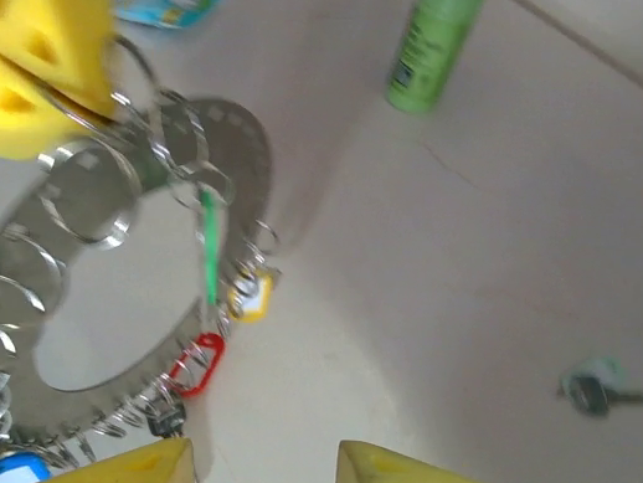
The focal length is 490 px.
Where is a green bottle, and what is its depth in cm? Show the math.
Location: (432, 46)
Opposite edges: (405, 33), (459, 57)
Span in the image = √((459 - 405)² + (57 - 33)²) = 59 px
Actual span ≈ 4.8 cm
Distance = focal length · actual span / span in the image = 490 · 4.8 / 59 = 39.9 cm
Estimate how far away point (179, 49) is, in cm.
46.6
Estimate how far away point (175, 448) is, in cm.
8.5
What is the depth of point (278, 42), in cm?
49.0
